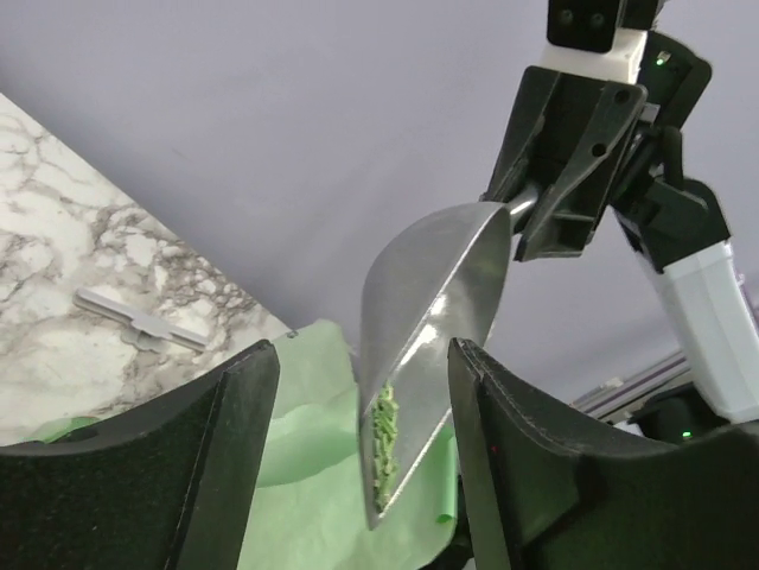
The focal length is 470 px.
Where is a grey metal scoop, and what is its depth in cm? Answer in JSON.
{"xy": [433, 287], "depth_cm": 14.9}
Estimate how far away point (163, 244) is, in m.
0.612
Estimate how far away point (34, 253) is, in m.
0.460
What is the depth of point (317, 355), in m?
0.306
